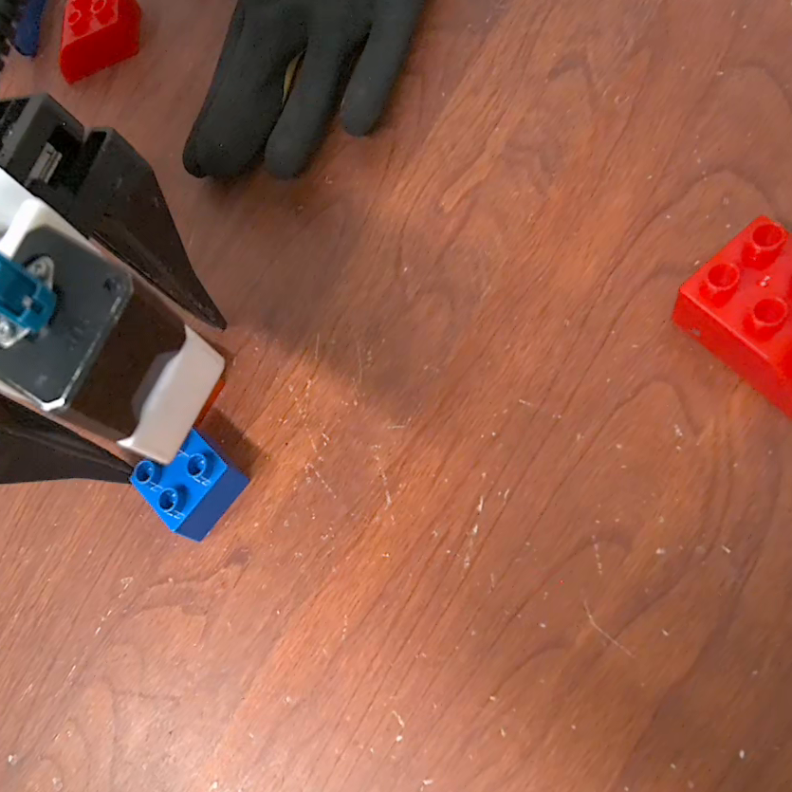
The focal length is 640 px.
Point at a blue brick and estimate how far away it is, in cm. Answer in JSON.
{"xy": [191, 492], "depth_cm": 23.9}
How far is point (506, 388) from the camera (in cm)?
22.4
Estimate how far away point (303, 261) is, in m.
0.27
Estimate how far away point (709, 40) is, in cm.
22.7
